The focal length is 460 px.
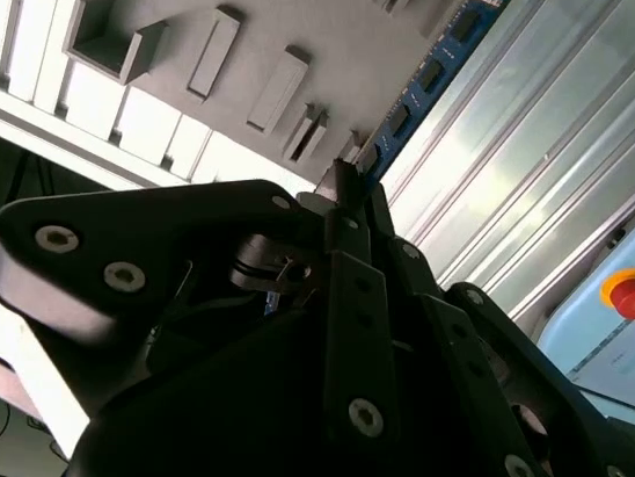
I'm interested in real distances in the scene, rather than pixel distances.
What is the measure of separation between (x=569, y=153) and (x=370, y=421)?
322 millimetres

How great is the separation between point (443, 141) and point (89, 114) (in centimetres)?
25.1

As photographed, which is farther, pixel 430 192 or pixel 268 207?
pixel 430 192

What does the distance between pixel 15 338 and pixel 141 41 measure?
225 mm

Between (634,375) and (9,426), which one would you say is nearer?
(634,375)

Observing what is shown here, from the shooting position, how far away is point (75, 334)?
0.226 feet

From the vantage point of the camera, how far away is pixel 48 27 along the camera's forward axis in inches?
11.43

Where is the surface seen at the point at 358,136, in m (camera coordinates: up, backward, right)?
(0.070, -0.315, 0.028)

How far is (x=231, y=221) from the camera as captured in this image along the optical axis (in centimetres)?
9.9

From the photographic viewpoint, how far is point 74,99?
0.317 metres

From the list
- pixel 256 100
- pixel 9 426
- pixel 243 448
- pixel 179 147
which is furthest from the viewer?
pixel 9 426

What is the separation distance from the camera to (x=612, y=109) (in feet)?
1.003

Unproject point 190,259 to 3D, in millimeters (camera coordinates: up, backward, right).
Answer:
(-4, -95, -26)

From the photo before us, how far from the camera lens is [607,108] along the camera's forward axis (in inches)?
12.03

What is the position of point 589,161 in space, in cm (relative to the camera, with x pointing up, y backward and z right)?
(5.5, -32.6, 19.6)

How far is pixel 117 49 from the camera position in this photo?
283 mm

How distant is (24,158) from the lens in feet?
3.552

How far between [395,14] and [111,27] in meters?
0.177

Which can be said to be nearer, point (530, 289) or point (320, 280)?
point (320, 280)

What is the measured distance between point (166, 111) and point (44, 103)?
0.283ft

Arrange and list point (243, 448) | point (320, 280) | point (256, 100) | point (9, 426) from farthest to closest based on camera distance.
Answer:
point (9, 426) > point (256, 100) > point (320, 280) > point (243, 448)

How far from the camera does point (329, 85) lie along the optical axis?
29.8cm

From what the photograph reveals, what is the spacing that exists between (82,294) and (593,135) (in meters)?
0.347
